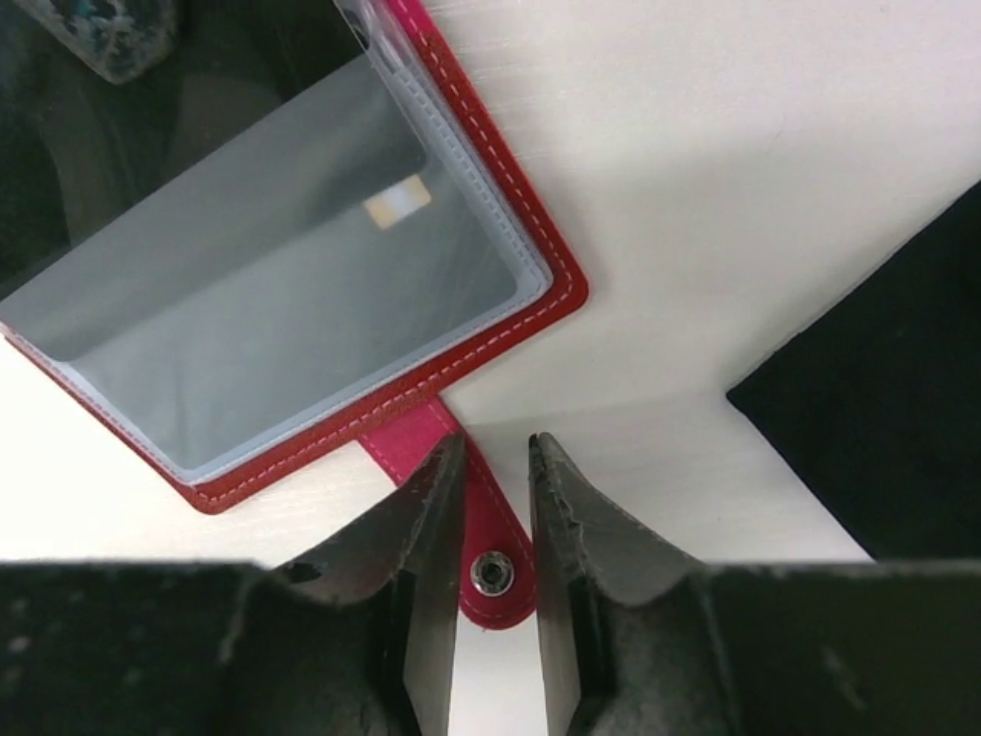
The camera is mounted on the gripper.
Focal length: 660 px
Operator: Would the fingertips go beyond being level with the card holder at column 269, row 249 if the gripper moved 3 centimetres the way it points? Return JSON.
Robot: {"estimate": true}
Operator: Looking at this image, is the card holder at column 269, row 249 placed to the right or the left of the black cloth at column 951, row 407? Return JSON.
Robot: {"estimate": "left"}
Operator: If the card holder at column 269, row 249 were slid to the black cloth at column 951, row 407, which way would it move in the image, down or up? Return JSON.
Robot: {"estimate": "down"}
